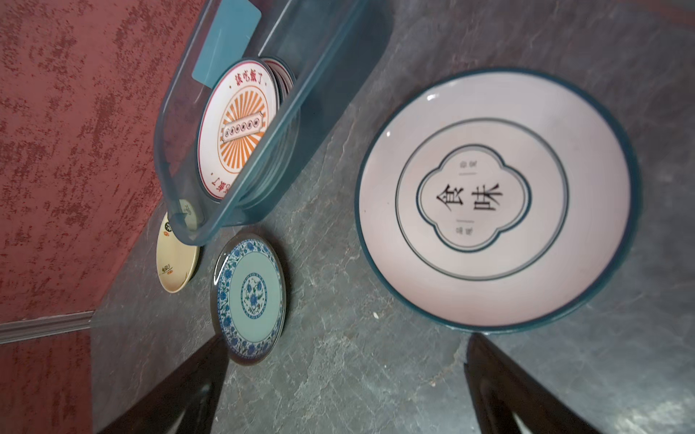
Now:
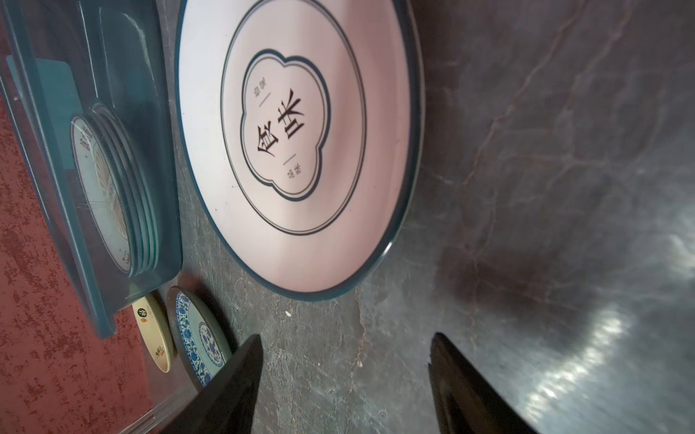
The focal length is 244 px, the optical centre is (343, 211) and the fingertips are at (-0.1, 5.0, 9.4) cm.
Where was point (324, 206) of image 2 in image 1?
[478, 267]
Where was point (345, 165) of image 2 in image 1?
[516, 253]
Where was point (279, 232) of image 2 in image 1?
[417, 258]
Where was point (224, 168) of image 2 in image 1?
[389, 188]
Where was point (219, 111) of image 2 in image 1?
[412, 152]
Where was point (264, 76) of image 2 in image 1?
[477, 161]
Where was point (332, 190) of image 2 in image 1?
[493, 261]
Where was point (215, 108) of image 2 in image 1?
[409, 147]
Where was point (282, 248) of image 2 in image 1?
[415, 271]
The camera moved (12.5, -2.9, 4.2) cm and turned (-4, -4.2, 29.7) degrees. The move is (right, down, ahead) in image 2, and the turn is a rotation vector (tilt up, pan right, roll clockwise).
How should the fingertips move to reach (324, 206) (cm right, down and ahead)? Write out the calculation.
Same point in image 1: (478, 267)
Lens distortion: small
Without the rotation = (478, 267) rotated by (4, 4.2, -29.7) degrees = (508, 171)
Shift in x = 508 - 324 = 184 px
Pixels from centre = 508 - 343 = 165 px
Depth = (focal length * move right - pixels from centre * move ahead) / shift = (244 * 12.5 - 165 * 4.2) / 184 = (3050 - 693) / 184 = 2357 / 184 = 12.8 cm
Right of the camera = (x - centre x) * depth / focal length = (324 - 343) * 12.8 / 244 = -1.0 cm
Down from the camera = (y - centre y) * depth / focal length = (206 - 211) * 12.8 / 244 = -0.3 cm
Offset = (right, down, depth) - fingertips = (-1.0, -0.3, 12.8) - (-0.1, 5.0, 9.4) = (-0.9, -5.3, 3.4) cm
Would closing now pinch that exact spot? no
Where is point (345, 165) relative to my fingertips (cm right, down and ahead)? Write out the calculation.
Same point in image 1: (516, 253)
Lens distortion: small
Without the rotation = (516, 253) rotated by (4, 4.2, -29.7) degrees = (538, 137)
Shift in x = 538 - 345 = 193 px
Pixels from centre = 538 - 343 = 195 px
Depth = (focal length * move right - pixels from centre * move ahead) / shift = (244 * 12.5 - 195 * 4.2) / 193 = (3050 - 819) / 193 = 2231 / 193 = 11.6 cm
Right of the camera ≈ 0.1 cm
Down from the camera ≈ -2.0 cm
Offset = (right, down, depth) - fingertips = (0.1, -2.0, 11.6) - (-0.1, 5.0, 9.4) = (0.2, -7.0, 2.2) cm
Would closing now pinch that exact spot? no
